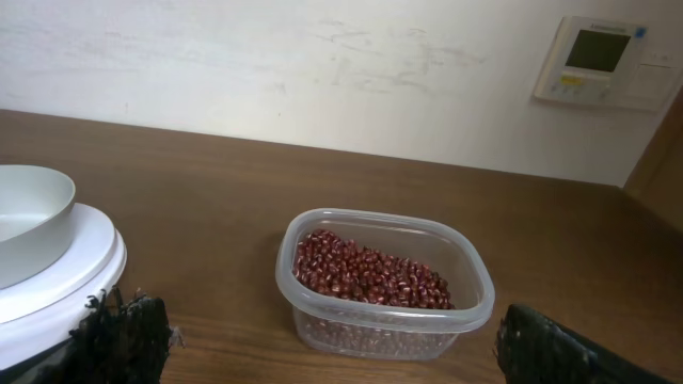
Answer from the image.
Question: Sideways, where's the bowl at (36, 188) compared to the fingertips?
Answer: left by 26.0 cm

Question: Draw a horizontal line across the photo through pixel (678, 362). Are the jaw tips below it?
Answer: no

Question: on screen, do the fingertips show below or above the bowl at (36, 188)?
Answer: below

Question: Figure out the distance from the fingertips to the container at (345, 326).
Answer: 15.6 cm

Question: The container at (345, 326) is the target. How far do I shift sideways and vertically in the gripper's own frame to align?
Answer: right by 0.4 cm / down by 11.3 cm

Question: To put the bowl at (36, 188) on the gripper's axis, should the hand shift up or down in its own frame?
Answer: down

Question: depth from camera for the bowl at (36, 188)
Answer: 29.4 cm

